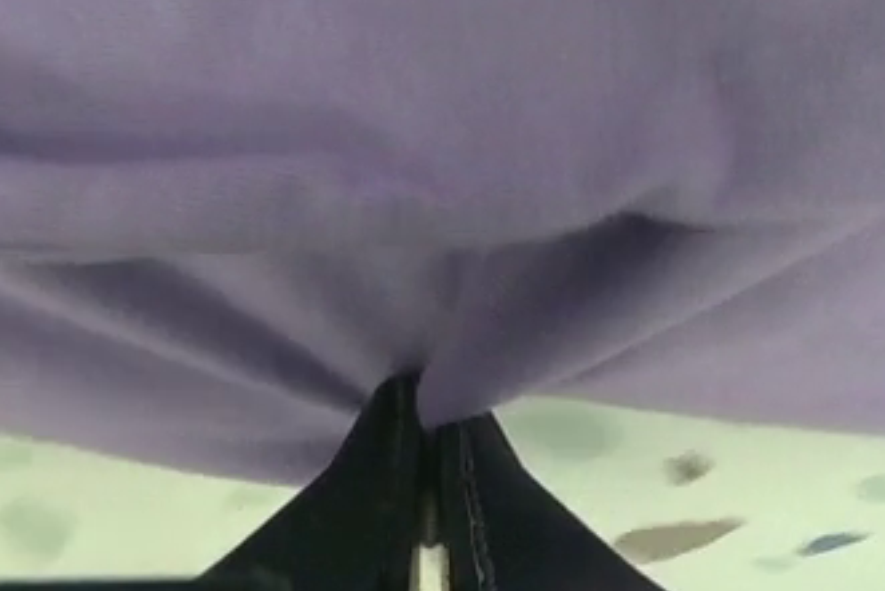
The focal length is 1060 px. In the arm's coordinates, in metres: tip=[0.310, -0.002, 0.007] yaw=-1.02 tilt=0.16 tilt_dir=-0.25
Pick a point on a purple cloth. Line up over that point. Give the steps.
Purple cloth: at (145, 33)
Where the gripper would land: (428, 397)
Error right in the picture ≈ -0.028 m
Error up in the picture ≈ 0.059 m
Picture right, in the arm's axes = (cos(yaw), sin(yaw)) = (cos(-1.02), sin(-1.02)) = (0.523, -0.852)
Picture up, in the arm's axes = (-sin(yaw), cos(yaw)) = (0.852, 0.523)
Move = error right × picture right + error up × picture up = -0.028 × (0.523, -0.852) + 0.059 × (0.852, 0.523) = (0.036, 0.055) m
Goal = tip + move = (0.310, -0.002) + (0.036, 0.055) = (0.346, 0.053) m
Distance to move = √(0.036² + 0.055²) = 0.066 m
Already lined up (within 0.02 m)? 0.066 ≥ 0.02, so no
